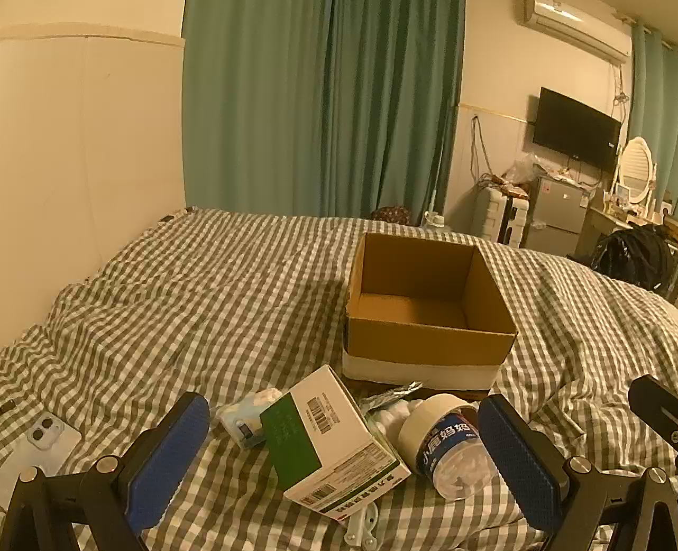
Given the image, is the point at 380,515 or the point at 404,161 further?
the point at 404,161

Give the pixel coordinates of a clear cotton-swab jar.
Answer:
[448, 442]

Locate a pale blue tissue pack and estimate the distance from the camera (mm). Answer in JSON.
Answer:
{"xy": [246, 414], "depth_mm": 299}

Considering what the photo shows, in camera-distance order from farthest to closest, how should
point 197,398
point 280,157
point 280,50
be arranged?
1. point 280,157
2. point 280,50
3. point 197,398

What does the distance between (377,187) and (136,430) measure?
2.316 m

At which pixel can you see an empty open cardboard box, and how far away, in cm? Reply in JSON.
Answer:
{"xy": [423, 342], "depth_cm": 31.6}

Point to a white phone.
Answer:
[38, 448]

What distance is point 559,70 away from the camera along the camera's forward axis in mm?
1580

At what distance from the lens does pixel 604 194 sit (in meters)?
1.691

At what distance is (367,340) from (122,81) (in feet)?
2.267

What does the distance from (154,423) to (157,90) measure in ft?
2.347

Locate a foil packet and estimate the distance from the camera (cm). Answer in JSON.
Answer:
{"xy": [392, 395], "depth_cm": 30.8}

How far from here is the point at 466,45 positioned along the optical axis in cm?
173.8

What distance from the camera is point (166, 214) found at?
2.439 feet

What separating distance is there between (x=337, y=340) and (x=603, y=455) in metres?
0.384

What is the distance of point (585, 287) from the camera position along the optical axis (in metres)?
0.547

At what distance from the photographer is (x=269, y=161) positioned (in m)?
1.438

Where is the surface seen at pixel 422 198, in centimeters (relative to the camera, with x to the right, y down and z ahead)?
(62.4, -58.4, 234.8)

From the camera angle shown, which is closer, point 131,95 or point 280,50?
point 131,95

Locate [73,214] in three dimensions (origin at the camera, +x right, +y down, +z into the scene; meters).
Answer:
(-0.479, -0.122, 0.439)

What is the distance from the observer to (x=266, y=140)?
1.363 meters

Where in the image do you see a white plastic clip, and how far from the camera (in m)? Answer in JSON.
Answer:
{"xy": [360, 525], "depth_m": 0.207}

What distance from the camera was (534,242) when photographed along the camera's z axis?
179.8 centimetres
